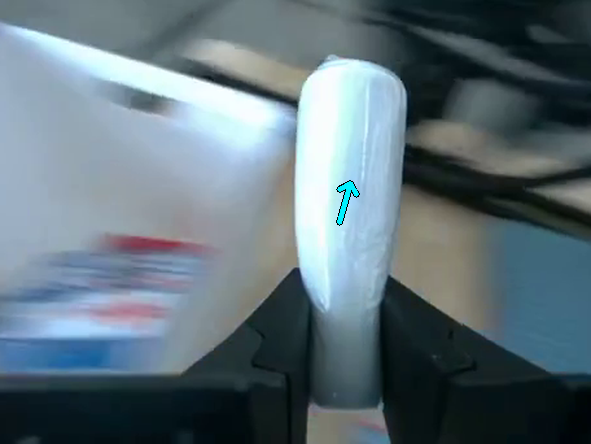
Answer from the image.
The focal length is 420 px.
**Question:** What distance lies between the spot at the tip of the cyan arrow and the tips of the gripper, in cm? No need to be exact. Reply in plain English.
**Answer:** 4 cm from the fingertips.

